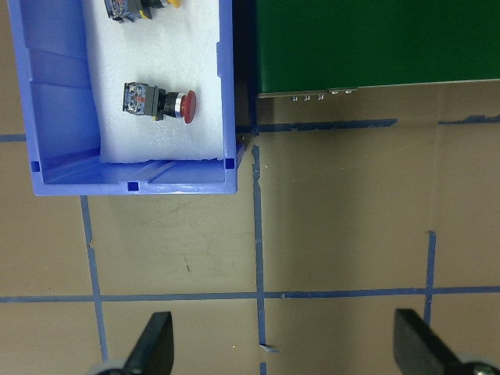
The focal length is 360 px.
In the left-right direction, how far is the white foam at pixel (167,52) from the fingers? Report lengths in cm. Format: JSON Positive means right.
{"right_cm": -11.4}
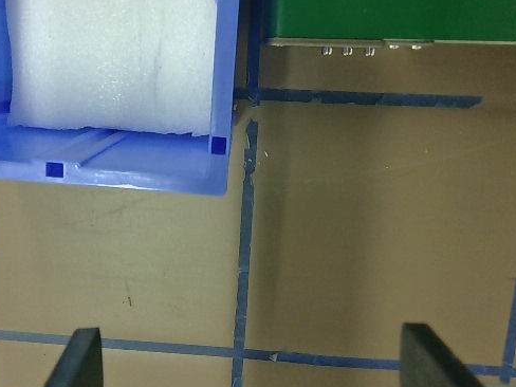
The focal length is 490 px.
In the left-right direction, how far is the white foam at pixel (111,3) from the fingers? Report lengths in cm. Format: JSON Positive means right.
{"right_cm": -8.9}
